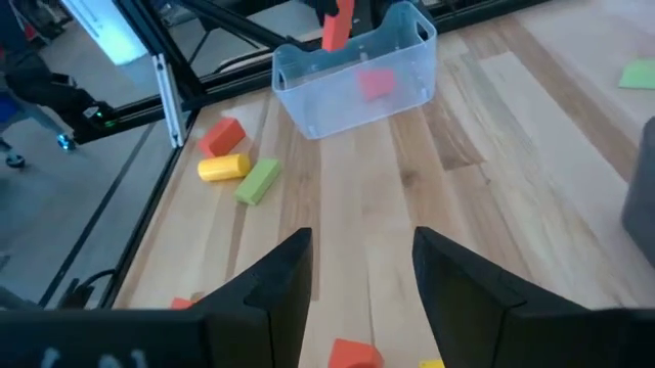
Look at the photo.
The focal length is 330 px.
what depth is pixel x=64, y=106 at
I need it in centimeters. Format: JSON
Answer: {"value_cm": 59.1}
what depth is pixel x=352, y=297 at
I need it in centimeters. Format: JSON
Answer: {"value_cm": 27.1}
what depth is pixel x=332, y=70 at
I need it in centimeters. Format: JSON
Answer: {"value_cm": 49.4}
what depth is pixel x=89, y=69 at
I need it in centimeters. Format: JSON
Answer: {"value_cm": 391.2}
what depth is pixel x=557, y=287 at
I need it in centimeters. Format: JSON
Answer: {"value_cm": 22.9}
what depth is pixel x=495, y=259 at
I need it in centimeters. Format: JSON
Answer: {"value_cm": 25.5}
